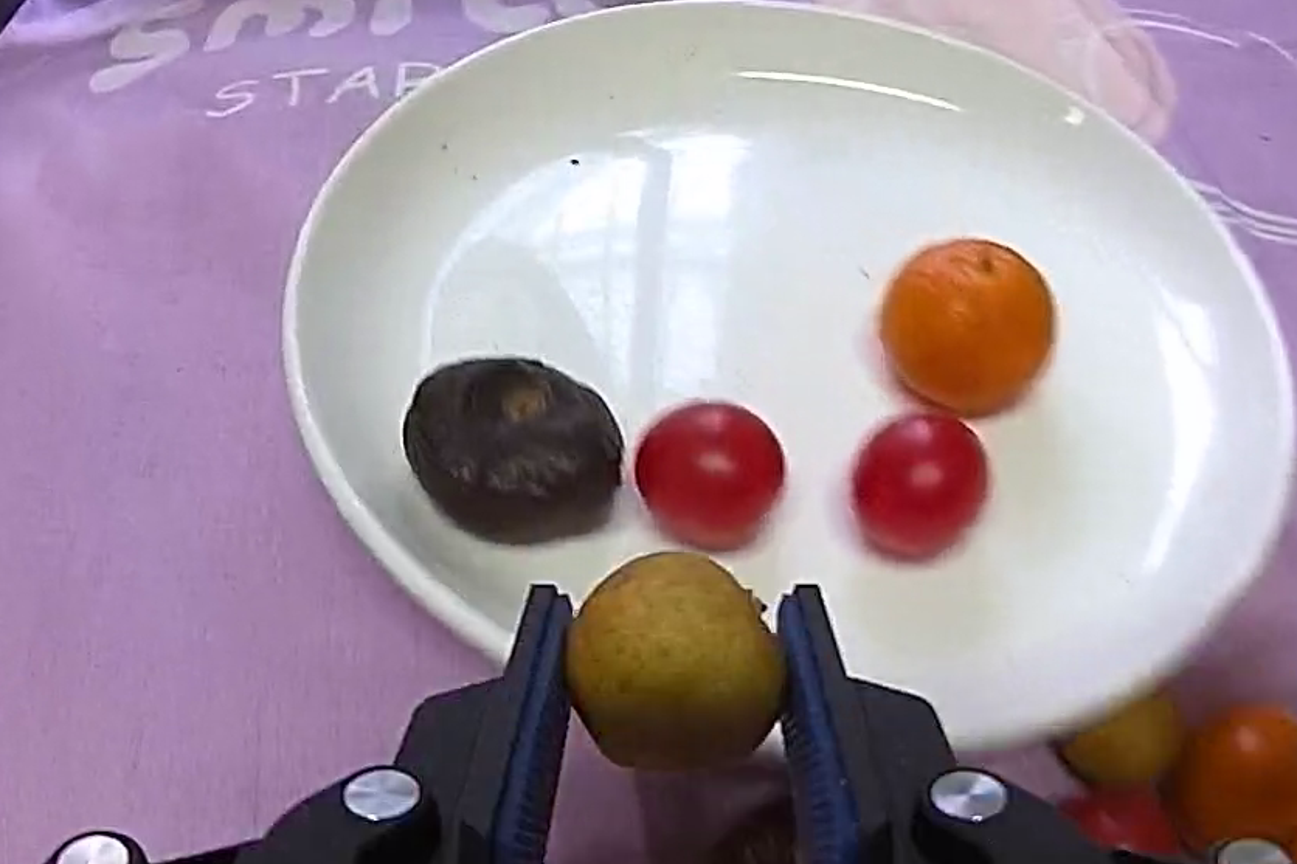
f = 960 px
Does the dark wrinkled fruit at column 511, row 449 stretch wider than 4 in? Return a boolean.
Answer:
false
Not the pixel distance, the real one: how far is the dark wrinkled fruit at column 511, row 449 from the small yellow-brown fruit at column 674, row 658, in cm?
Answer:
It comes to 9.6 cm.
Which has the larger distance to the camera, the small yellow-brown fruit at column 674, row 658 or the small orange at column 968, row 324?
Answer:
It's the small orange.
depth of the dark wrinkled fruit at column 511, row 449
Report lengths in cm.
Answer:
About 19.4 cm.
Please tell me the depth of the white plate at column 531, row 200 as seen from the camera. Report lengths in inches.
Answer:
10.9 in, roughly.
